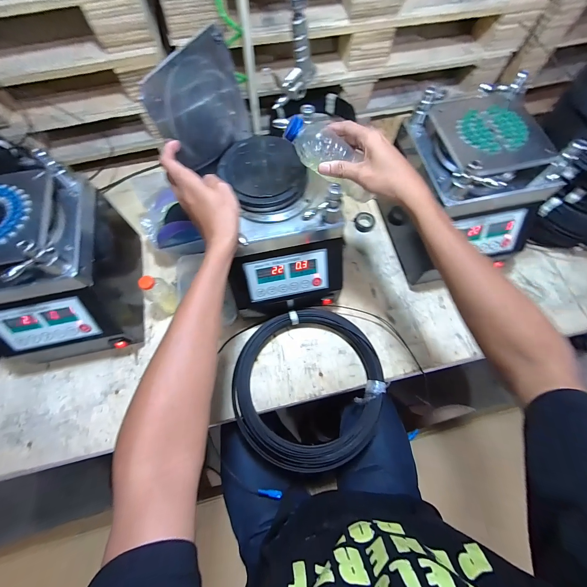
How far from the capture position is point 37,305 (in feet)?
1.567

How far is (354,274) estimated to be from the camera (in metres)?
0.684

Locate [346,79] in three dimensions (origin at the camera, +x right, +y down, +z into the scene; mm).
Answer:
(159, -645, 837)

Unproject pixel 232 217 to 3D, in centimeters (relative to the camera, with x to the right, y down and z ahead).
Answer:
(-8.2, -10.1, 37.2)

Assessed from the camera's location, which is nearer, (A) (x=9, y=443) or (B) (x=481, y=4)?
(A) (x=9, y=443)

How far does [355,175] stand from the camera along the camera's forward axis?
376mm

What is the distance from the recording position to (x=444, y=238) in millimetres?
348

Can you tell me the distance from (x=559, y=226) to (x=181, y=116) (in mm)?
802

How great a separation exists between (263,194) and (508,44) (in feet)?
3.382

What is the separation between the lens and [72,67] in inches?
26.96

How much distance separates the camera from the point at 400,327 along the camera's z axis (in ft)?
2.102

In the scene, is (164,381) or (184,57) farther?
(184,57)

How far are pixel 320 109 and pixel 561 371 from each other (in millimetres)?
977

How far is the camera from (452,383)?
4.172ft

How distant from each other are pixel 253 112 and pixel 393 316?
0.683 metres

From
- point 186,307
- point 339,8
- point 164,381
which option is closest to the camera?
point 164,381

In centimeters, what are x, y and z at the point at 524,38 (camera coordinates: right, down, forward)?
(71.4, -78.9, 85.9)

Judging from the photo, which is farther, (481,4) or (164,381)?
(481,4)

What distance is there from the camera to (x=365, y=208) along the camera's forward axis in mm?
751

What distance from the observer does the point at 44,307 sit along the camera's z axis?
18.81 inches

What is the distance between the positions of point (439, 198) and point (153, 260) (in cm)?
65.8

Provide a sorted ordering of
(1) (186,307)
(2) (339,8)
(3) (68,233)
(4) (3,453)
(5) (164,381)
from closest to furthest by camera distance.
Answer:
(5) (164,381) → (1) (186,307) → (3) (68,233) → (4) (3,453) → (2) (339,8)

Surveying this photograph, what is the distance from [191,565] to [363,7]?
42.41 inches
